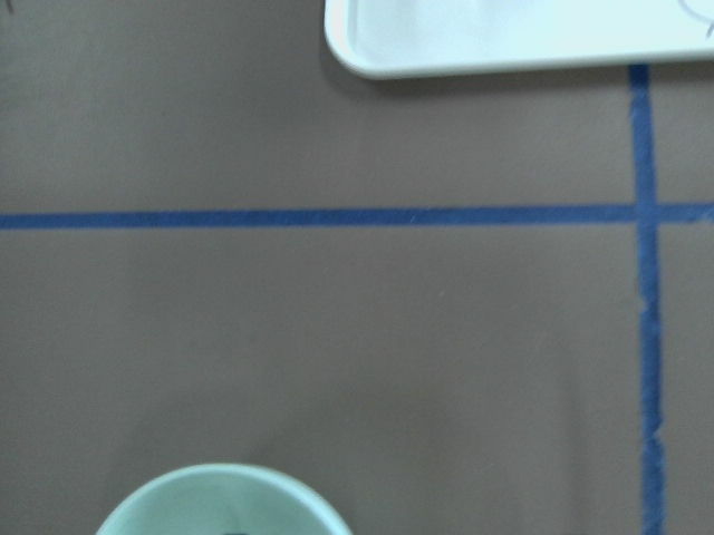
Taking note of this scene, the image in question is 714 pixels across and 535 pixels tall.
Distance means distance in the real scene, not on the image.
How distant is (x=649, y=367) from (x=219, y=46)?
0.294 meters

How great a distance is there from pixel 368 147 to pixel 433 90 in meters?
0.047

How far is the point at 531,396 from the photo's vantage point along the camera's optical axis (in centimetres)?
24.9

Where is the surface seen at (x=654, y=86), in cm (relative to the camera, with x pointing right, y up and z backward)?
(15.0, 9.1, -26.0)

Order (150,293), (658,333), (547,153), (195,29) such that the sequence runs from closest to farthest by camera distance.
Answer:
1. (658,333)
2. (547,153)
3. (150,293)
4. (195,29)

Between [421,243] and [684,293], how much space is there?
0.127 m

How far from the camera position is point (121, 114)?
1.044ft

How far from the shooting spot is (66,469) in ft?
0.948

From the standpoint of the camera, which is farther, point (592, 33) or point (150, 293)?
point (150, 293)

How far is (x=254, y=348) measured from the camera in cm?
27.9

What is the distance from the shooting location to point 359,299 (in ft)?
0.894

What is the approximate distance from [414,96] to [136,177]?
170mm

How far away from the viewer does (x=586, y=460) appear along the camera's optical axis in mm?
241

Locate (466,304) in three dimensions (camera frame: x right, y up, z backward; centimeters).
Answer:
(5.5, -2.0, -26.2)

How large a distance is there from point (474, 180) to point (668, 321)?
0.377 ft

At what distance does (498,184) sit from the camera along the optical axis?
0.268 m

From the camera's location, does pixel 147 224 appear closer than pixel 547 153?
No

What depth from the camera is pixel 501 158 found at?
0.884 feet

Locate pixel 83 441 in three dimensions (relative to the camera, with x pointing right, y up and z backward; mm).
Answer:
(-155, -99, -290)

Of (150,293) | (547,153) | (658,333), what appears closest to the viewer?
(658,333)

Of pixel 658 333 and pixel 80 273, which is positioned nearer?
pixel 658 333

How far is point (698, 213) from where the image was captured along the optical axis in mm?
248

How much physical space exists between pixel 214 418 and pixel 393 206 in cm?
14.9
